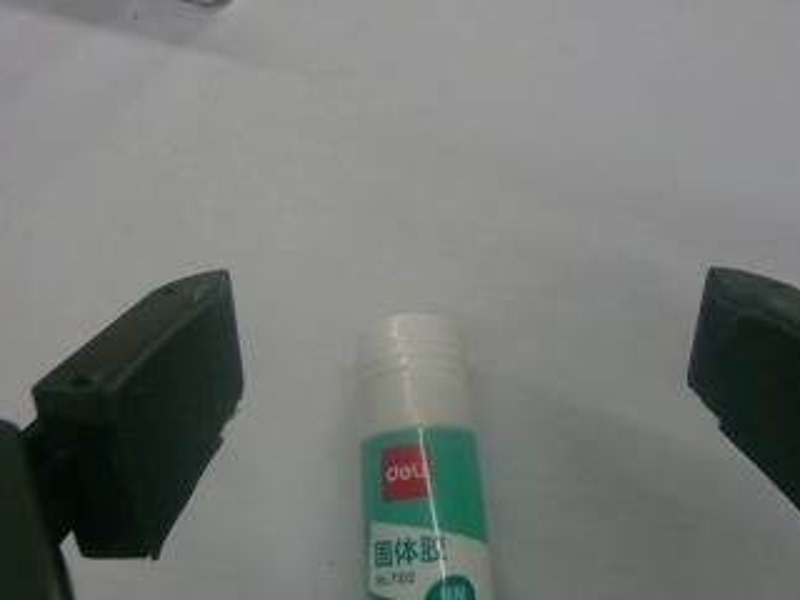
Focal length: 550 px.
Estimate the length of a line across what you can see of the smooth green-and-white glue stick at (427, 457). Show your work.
Actual span ≈ 2.3 cm
Edges: (364, 460), (476, 456)
Span in pixels = √((476 − 364)² + (460 − 456)²) = 112 px
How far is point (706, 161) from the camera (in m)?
0.164
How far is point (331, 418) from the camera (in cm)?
13.7
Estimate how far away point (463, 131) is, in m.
0.177
